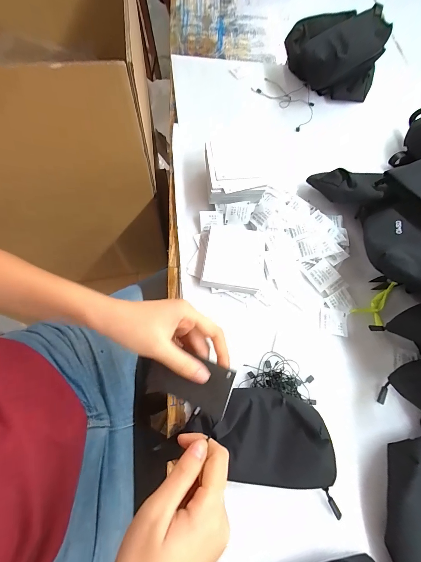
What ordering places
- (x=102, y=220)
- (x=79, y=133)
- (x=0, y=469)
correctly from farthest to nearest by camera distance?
(x=102, y=220)
(x=79, y=133)
(x=0, y=469)

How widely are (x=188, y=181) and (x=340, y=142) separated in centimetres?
36.4

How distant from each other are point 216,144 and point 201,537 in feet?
2.00

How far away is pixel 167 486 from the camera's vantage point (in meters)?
0.19

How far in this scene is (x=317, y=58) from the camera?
22.12 inches

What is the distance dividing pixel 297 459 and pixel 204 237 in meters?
0.34

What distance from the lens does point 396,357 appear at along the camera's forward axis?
389 mm

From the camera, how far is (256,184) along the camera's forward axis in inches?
17.20

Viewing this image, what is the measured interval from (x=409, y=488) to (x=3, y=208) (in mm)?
729

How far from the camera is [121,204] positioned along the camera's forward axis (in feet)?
1.81

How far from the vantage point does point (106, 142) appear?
0.40m

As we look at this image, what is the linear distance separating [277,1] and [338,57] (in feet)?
1.95

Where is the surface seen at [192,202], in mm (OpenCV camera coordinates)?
(-33, -144, 493)

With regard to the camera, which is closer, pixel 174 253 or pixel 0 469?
pixel 0 469

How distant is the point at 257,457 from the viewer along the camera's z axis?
11.85 inches

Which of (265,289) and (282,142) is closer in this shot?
(265,289)

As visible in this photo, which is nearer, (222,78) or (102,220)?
(102,220)

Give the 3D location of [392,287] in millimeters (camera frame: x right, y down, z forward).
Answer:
(302, 11, 434)

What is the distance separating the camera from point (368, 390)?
0.37 m

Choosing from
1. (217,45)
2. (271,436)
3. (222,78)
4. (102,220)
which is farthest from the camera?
(217,45)

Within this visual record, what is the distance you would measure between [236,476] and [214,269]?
10.53 inches

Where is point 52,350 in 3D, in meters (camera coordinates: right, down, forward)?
(-0.232, 0.103, 0.387)

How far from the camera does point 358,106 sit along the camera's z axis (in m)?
0.63
